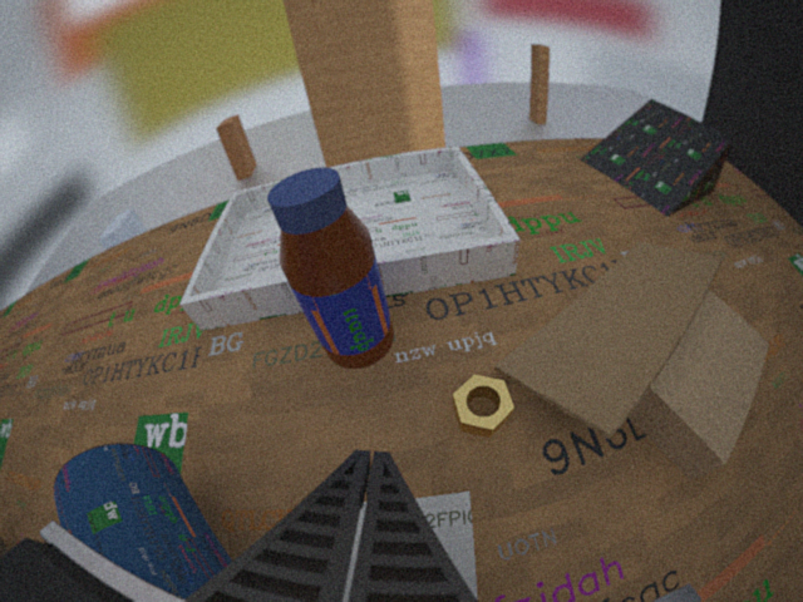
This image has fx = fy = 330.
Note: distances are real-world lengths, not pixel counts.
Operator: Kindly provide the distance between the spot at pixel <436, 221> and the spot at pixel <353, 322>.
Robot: 13 cm.
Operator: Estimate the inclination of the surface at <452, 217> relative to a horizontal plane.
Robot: 0°.
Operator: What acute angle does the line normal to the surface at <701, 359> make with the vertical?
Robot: 0°.
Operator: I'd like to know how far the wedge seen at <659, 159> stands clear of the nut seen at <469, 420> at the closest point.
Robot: 25 cm.
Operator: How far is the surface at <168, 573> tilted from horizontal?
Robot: 49°.
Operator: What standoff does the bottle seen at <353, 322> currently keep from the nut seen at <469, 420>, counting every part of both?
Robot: 5 cm.
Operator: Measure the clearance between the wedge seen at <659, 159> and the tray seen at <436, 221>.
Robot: 15 cm.
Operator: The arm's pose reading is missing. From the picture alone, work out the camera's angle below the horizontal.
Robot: 48°.
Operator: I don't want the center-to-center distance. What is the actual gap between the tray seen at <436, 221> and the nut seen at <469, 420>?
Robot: 7 cm.
